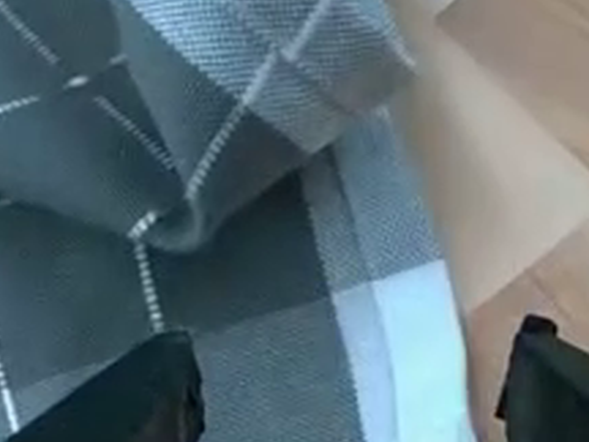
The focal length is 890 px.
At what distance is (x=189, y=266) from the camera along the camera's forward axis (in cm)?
14.9

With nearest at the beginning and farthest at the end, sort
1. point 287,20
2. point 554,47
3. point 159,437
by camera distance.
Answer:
point 159,437 → point 287,20 → point 554,47

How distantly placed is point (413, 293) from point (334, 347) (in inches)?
0.61

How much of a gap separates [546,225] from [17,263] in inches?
3.54

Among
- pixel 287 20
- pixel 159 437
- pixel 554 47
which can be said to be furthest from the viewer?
pixel 554 47

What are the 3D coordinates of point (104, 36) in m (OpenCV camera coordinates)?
(-0.032, -0.031, 0.149)

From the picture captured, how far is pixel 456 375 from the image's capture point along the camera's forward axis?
0.14 meters

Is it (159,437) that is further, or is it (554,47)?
(554,47)

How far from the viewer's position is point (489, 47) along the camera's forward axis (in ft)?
0.53

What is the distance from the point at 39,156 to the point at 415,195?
62 mm

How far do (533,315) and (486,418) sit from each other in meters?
0.02

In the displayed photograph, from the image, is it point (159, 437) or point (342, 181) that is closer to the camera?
point (159, 437)

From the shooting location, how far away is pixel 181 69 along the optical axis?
12.4 cm

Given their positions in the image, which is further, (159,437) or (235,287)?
(235,287)

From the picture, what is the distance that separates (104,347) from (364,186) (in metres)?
0.05

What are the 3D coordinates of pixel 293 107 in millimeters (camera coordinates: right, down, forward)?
(0, -16, 128)

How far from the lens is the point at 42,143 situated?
13.7 cm

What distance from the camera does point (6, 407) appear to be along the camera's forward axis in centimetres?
15.0

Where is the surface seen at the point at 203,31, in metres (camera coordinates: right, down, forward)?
(-0.013, -0.026, 0.124)

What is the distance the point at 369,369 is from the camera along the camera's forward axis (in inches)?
5.50

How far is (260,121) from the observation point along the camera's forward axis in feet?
0.42

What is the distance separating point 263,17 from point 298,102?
13 mm

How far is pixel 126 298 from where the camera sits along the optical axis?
0.15 metres
